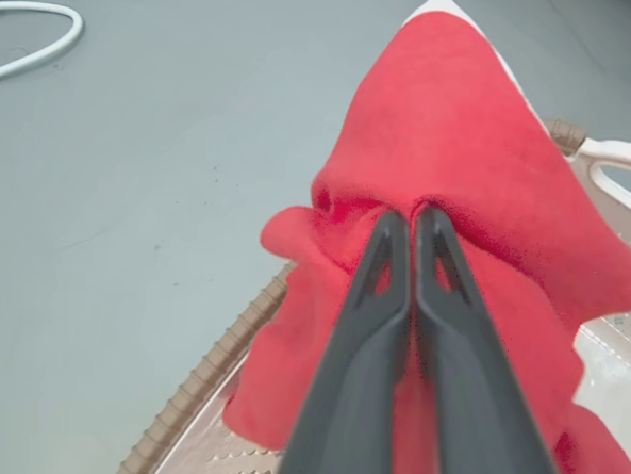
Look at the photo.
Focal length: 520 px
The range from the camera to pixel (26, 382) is 41 cm.
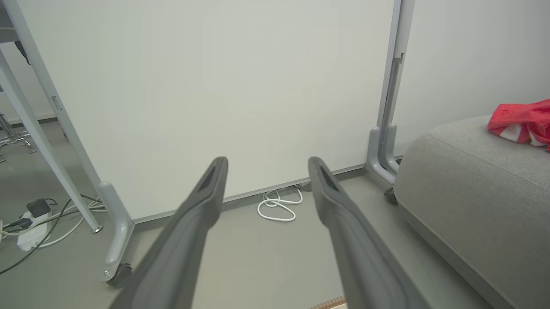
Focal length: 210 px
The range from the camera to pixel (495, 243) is 38 cm.
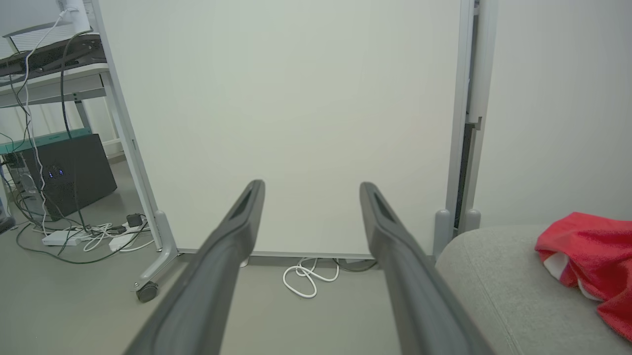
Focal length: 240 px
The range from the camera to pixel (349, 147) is 68 cm.
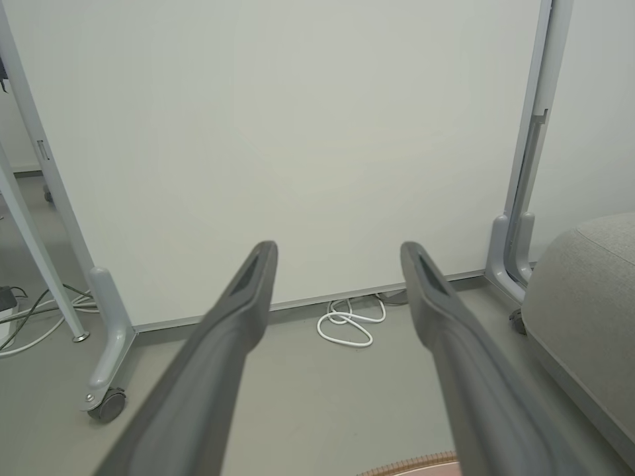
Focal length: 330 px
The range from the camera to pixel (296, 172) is 68 cm.
